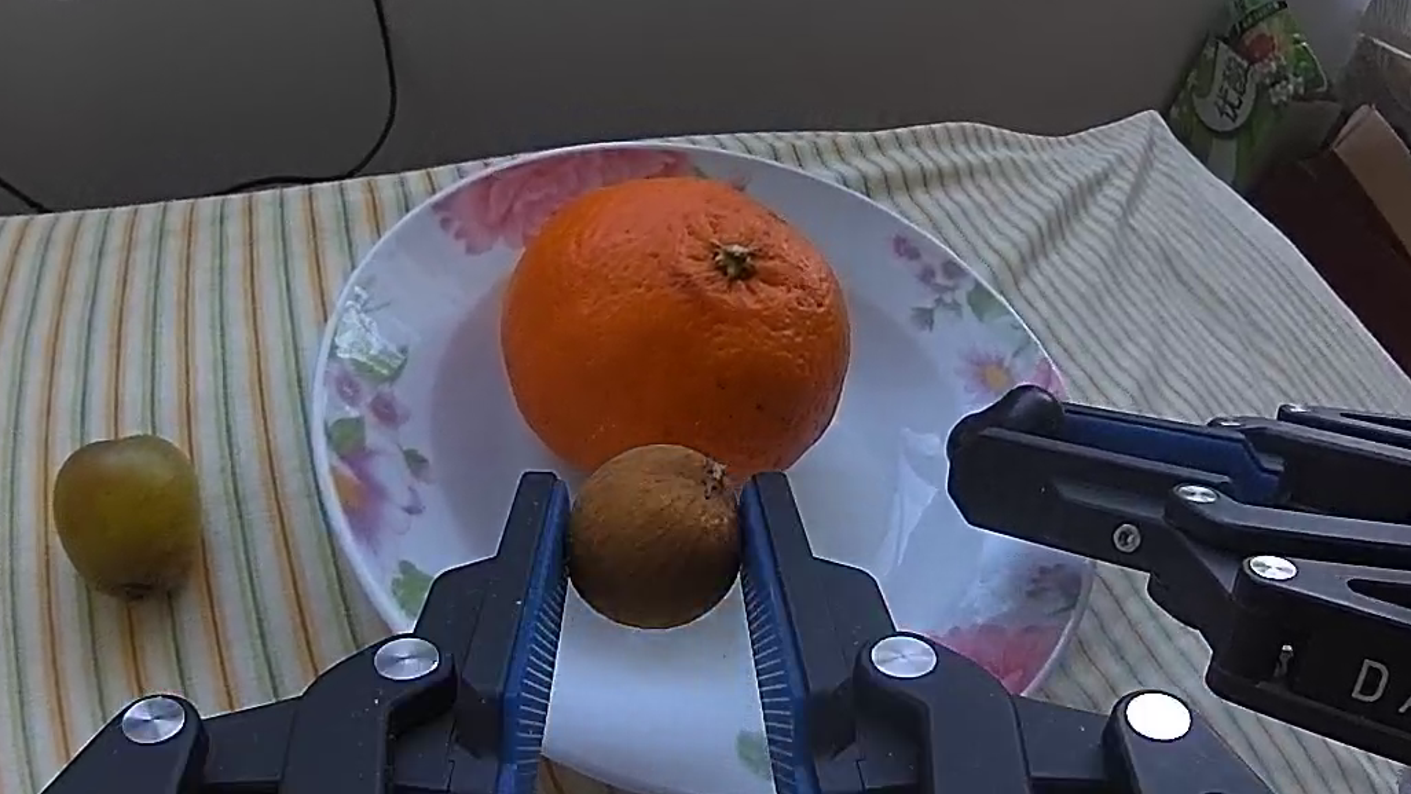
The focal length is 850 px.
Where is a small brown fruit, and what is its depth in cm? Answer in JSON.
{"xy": [652, 548], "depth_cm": 10.5}
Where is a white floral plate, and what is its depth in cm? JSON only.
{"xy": [422, 443], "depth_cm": 16.7}
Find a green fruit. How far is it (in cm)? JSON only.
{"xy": [124, 498], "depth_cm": 13.4}
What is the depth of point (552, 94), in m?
0.49
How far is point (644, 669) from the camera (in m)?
0.15
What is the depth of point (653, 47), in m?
0.50
